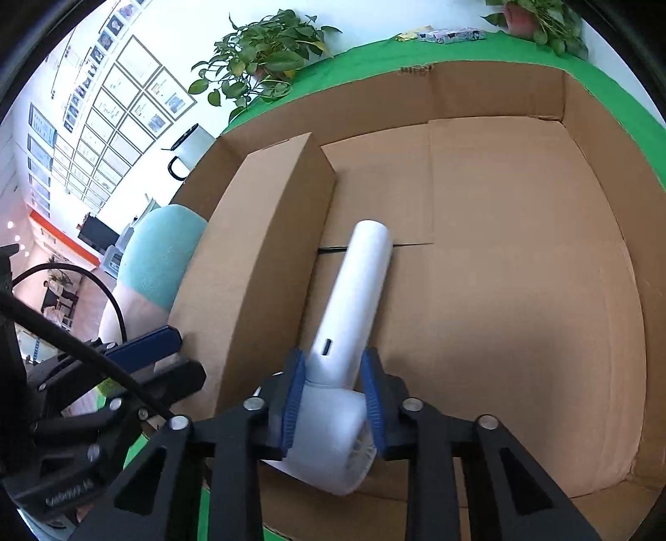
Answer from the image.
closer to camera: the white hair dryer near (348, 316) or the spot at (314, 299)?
The white hair dryer near (348, 316)

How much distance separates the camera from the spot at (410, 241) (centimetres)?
18.1 cm

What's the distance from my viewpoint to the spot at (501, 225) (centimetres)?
15.2 cm

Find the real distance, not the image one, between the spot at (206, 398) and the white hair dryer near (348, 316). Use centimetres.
8.9 cm

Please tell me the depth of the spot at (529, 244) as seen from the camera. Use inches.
5.4 in

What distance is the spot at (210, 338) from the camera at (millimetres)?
131 mm

